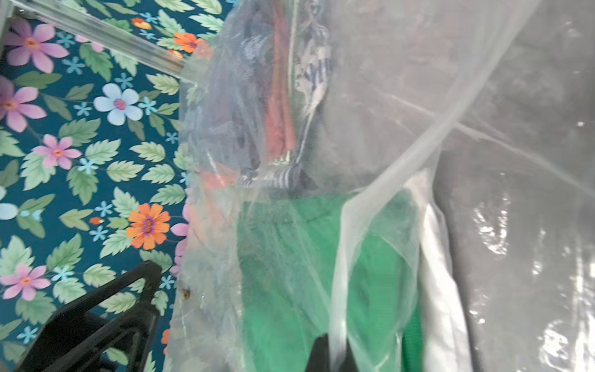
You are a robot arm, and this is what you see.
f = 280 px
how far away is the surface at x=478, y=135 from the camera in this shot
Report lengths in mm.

181

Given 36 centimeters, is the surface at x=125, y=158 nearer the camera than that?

Nope.

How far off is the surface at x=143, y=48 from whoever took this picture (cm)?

69.0

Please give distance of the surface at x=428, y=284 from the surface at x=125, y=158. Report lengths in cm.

72.2

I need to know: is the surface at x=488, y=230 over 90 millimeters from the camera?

Yep.

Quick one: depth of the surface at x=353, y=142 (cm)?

27.6

